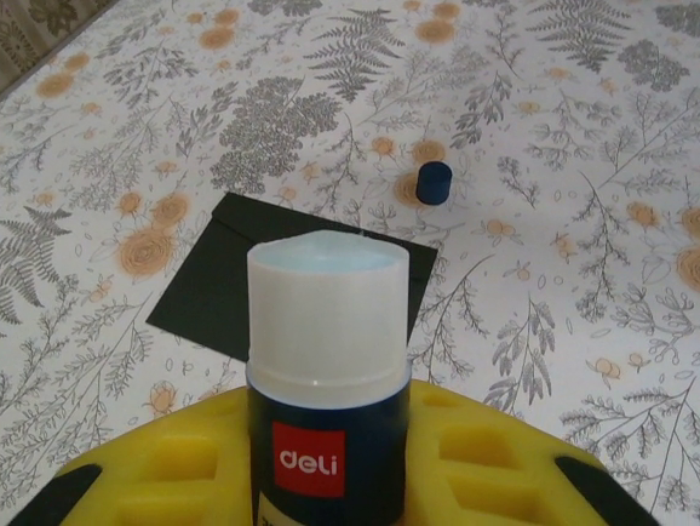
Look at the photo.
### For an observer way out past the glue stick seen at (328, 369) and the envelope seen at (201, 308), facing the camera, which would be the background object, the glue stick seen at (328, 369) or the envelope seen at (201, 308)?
the glue stick

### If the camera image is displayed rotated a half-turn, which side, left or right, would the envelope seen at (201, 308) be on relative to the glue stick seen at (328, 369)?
right

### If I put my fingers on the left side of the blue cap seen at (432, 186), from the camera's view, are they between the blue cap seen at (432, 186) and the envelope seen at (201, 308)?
yes

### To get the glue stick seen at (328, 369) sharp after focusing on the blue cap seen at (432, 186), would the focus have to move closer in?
yes

